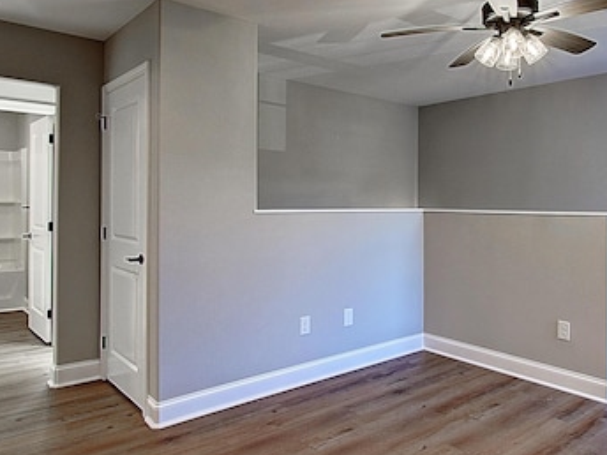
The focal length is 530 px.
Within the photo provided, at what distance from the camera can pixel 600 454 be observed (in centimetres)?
256

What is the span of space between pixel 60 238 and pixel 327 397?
211 centimetres

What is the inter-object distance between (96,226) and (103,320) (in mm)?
664

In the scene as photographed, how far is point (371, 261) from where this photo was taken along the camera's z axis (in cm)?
415

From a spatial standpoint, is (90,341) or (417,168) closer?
(90,341)

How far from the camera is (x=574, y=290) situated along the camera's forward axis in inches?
132

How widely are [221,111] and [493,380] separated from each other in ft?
8.62

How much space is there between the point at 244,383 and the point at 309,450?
2.67 feet

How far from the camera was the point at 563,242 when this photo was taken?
3.40 metres

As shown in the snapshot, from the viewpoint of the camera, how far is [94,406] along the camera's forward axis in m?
3.56

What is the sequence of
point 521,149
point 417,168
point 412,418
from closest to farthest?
point 412,418
point 521,149
point 417,168

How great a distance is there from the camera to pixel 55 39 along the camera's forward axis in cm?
377

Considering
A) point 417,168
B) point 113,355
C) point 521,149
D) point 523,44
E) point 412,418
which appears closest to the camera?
point 523,44

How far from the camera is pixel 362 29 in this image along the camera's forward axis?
341 cm

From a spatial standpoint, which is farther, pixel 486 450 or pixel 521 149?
pixel 521 149

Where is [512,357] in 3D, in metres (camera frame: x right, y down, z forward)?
(1.57, 0.97, 3.78)

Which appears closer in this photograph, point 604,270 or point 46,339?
point 604,270

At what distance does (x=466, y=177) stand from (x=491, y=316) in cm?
195

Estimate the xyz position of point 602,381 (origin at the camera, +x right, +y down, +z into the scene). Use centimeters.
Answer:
(194, 101, 320)

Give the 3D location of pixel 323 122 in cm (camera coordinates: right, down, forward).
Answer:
(23, -106, 530)

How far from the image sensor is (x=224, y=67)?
11.0 ft

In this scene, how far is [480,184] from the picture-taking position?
528 centimetres

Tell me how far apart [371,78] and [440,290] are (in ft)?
6.60
